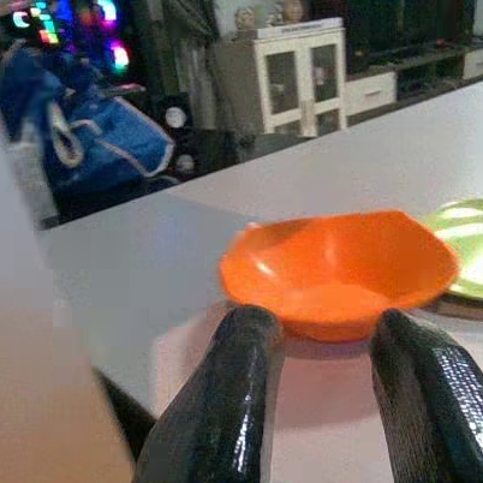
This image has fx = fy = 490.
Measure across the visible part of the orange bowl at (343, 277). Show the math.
True span ≈ 17.4 cm
Opposite edges: (225, 290), (457, 266)
Span in pixels = √((457 − 225)² + (290 − 266)²) = 233 px
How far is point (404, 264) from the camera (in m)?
0.41
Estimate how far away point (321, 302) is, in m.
0.42
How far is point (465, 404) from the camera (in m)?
0.07
